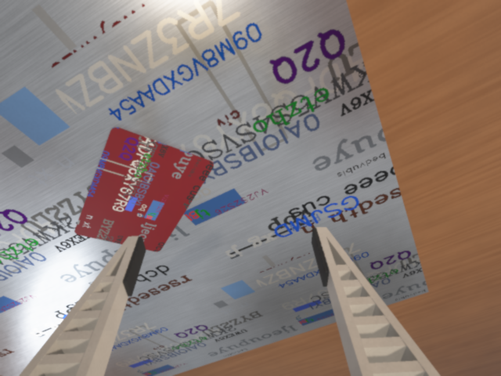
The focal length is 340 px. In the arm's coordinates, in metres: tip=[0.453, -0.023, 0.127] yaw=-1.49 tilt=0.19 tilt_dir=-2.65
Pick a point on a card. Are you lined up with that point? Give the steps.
Card: at (140, 189)
Where the gripper would land: (222, 178)
Error right in the picture ~ -0.046 m
Error up in the picture ~ -0.002 m
Picture right, in the arm's axes = (cos(yaw), sin(yaw)) = (cos(-1.49), sin(-1.49)) = (0.081, -0.997)
Picture up, in the arm's axes = (-sin(yaw), cos(yaw)) = (0.997, 0.081)
Move = error right * picture right + error up * picture up = -0.046 * (0.081, -0.997) + (-0.002) * (0.997, 0.081) = (-0.006, 0.046) m
Goal = tip + move = (0.453, -0.023) + (-0.006, 0.046) = (0.447, 0.023) m
Distance to move = sqrt((-0.006)**2 + 0.046**2) = 0.046 m
Lined up (within 0.02 m)? 0.046 >= 0.02, so no
